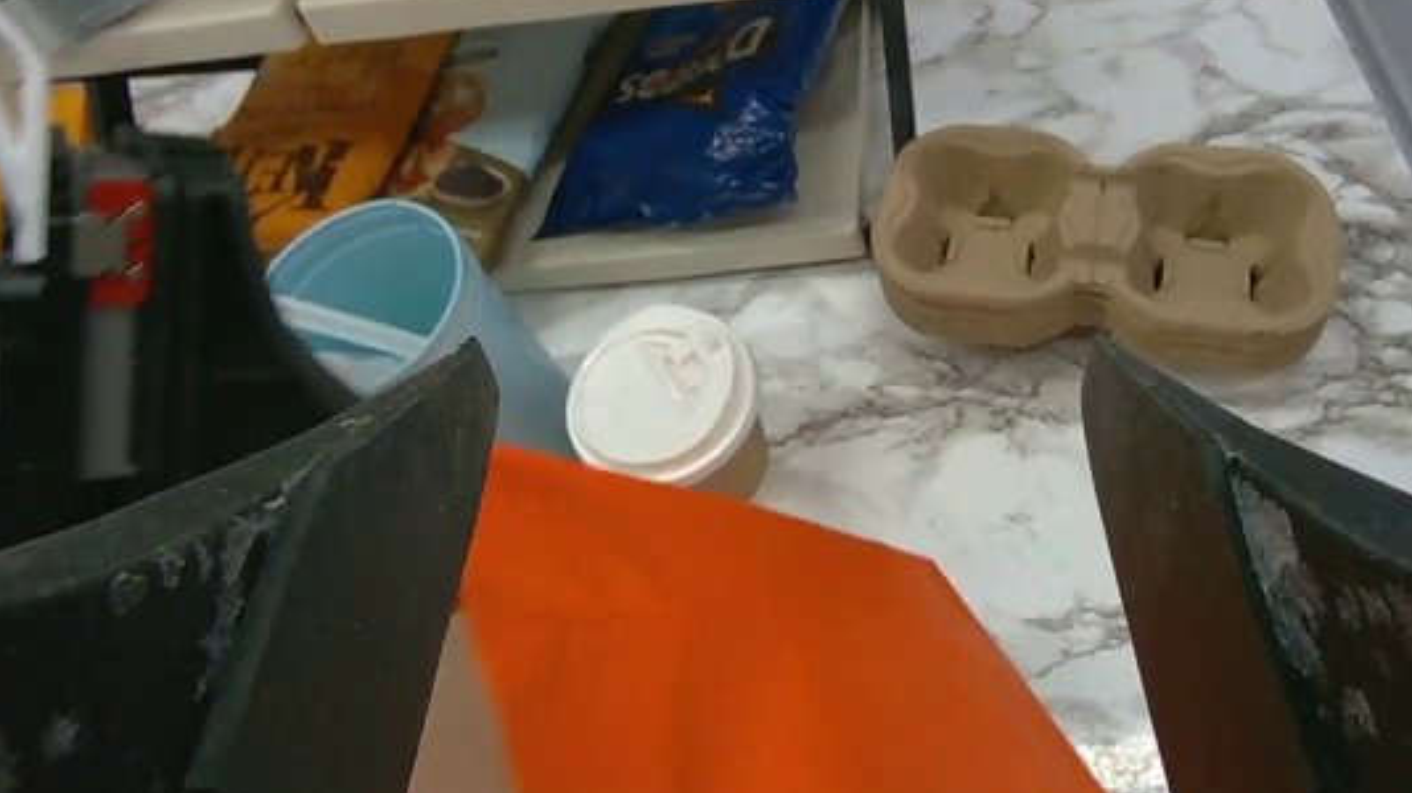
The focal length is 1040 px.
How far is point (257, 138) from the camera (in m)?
0.66
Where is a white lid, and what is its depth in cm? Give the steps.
Pixel: (665, 397)
Opposite edges: (578, 373), (756, 413)
Size in the image = sqrt((756 - 578)^2 + (413 - 373)^2) = 182 px
True size: about 8.6 cm
Distance = focal length * true size / size in the image = 1040 * 8.6 / 182 = 49.1 cm
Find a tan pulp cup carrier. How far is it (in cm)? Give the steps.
Pixel: (1193, 249)
Opposite edges: (876, 227), (1337, 269)
Size in the image = sqrt((1337 - 876)^2 + (269 - 227)^2) = 463 px
True size: about 21.3 cm
Distance = focal length * true size / size in the image = 1040 * 21.3 / 463 = 47.8 cm
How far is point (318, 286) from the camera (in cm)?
49.5
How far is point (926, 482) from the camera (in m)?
0.52
